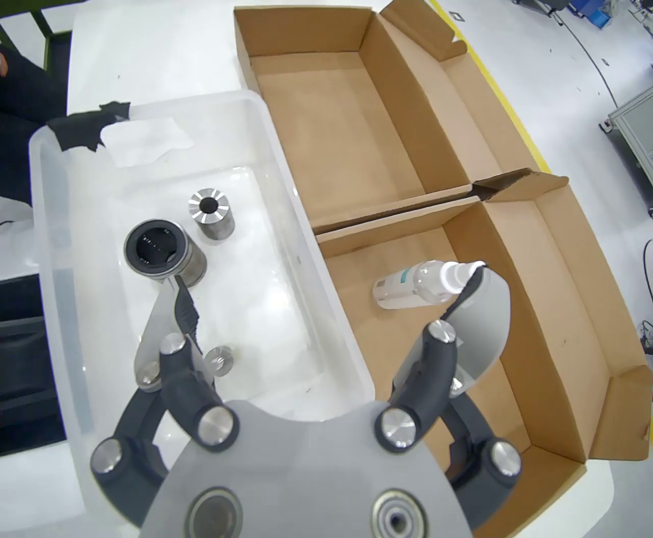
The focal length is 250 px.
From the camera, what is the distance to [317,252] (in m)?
0.197

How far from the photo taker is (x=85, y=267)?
0.243m

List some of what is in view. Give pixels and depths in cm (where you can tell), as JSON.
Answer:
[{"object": "table", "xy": [152, 45], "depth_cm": 33.7}, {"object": "small silver stud", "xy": [219, 358], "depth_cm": 20.8}, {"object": "spray bottle", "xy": [407, 286], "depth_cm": 22.3}, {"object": "clear bin", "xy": [177, 103]}, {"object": "slotted steel collet", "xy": [210, 214], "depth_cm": 23.6}, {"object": "black-bored linear bearing", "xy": [164, 251], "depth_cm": 24.3}]

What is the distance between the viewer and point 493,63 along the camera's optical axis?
1499 millimetres

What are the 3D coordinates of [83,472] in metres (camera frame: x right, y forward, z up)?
(-0.139, 0.126, -0.127)

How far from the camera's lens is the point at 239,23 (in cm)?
31.1

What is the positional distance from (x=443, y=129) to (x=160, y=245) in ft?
1.155

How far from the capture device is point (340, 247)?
272 mm

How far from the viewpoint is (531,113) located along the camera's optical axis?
1.441 m

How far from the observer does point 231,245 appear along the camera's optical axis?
282 millimetres

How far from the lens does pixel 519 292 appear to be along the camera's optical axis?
26.6 centimetres

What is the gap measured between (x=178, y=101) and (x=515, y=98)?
6.698 ft

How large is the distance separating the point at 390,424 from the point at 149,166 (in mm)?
317

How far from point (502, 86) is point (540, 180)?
69.30 inches

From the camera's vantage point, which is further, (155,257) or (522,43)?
(522,43)

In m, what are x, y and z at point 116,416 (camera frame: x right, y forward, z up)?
(-0.193, 0.218, -0.151)

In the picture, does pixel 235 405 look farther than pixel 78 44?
No

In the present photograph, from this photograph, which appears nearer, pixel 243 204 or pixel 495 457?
pixel 495 457
